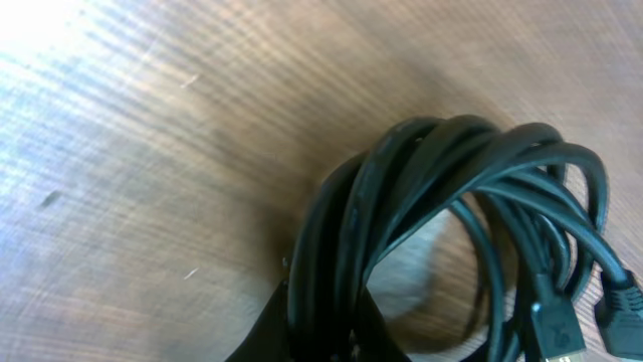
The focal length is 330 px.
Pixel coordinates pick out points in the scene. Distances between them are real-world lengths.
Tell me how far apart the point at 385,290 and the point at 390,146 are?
0.059 m

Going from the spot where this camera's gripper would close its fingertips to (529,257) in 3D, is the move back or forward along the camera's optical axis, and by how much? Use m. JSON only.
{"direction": "forward", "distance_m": 0.018}

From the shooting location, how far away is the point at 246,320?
103 mm

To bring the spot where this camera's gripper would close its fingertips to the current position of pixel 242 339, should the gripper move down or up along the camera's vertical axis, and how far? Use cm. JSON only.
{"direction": "down", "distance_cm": 1.7}

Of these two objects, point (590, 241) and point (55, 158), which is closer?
point (55, 158)

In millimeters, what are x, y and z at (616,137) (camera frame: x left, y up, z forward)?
(-125, 19, 137)

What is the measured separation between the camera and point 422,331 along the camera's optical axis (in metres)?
0.133

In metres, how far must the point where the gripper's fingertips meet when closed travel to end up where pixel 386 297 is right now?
0.036

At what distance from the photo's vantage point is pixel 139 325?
0.300 ft

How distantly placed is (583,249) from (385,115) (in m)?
0.093

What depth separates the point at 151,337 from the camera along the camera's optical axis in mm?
94

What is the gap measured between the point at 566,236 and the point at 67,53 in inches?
6.18

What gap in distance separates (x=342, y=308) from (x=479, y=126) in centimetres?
6.5

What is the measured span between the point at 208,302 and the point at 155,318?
15 mm

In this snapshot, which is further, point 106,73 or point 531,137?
point 531,137

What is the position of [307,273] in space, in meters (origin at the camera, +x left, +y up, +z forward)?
(0.003, -0.021, 0.076)

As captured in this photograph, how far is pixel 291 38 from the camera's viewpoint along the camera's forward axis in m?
0.081

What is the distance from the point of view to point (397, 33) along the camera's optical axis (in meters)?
0.090

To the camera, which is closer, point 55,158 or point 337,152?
point 55,158

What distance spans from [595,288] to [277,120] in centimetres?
18.8

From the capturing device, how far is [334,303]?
2.98 inches

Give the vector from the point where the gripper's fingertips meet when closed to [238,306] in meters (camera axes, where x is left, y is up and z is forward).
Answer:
(0.025, -0.005, 0.005)

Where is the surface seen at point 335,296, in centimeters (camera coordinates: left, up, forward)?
(-0.3, -2.7, 7.6)

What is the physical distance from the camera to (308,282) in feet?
0.247

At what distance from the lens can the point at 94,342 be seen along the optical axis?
8.9 cm
